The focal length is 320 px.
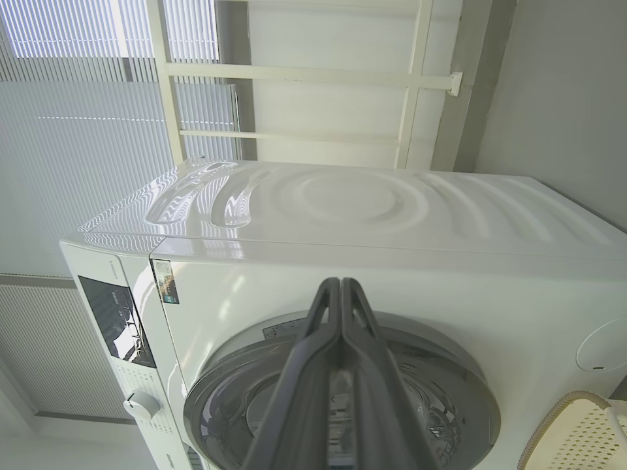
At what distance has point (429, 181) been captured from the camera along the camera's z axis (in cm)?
62.1

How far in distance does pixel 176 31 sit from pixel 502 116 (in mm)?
1031

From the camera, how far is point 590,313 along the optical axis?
14.00 inches

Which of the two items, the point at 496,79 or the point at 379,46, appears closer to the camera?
the point at 496,79

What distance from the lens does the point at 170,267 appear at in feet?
1.255

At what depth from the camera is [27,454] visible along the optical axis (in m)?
1.827

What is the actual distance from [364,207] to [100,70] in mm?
1140

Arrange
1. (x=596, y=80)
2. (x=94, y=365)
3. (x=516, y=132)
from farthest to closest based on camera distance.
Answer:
(x=94, y=365), (x=516, y=132), (x=596, y=80)

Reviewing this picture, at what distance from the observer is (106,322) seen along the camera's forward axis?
0.458 meters

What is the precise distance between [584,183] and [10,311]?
235.9 cm

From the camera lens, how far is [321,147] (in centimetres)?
113.1

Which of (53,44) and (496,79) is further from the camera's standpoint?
(53,44)

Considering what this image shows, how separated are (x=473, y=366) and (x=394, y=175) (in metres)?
0.398

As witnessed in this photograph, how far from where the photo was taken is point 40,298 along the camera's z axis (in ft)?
5.243

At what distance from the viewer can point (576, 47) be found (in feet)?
1.823

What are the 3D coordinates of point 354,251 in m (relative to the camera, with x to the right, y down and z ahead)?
(0.052, 0.020, 0.392)

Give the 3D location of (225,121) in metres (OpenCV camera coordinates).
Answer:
(-0.303, -0.397, 1.125)

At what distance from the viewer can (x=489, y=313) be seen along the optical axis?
36.6cm

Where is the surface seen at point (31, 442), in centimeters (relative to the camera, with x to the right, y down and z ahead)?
(-166.9, 122.7, 188.7)

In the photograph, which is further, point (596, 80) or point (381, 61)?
point (381, 61)

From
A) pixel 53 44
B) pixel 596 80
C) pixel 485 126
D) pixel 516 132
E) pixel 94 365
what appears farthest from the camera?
pixel 94 365

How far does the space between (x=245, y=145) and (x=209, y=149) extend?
13.0 centimetres

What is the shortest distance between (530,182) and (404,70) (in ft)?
1.953
